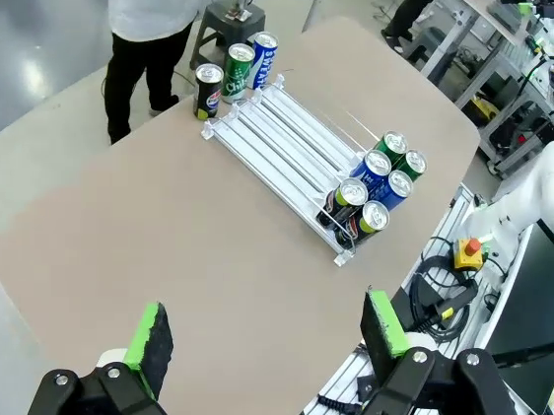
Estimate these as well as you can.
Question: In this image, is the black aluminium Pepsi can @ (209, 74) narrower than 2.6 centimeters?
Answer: no

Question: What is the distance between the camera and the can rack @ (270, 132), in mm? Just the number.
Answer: 743

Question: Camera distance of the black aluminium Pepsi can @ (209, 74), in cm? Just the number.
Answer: 63.5

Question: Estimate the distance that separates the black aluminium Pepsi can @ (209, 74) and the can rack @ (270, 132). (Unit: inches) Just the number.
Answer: 7.3

